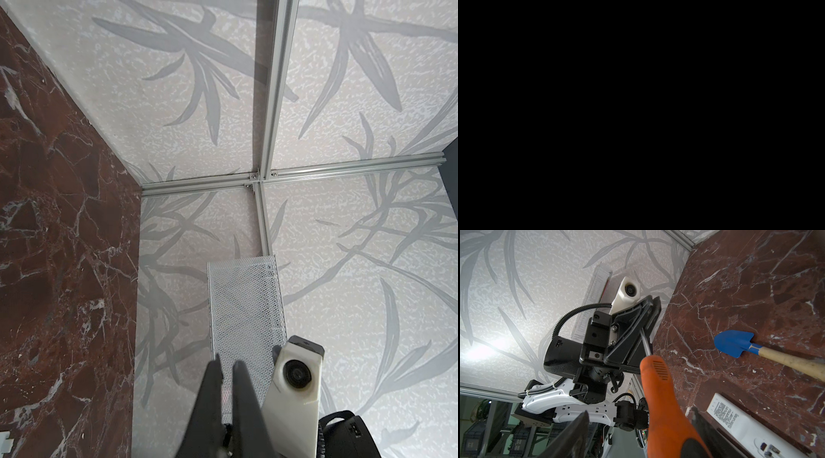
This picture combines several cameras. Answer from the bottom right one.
Measured from the fingertips, the screwdriver at pixel <659, 387> is three centimetres away.
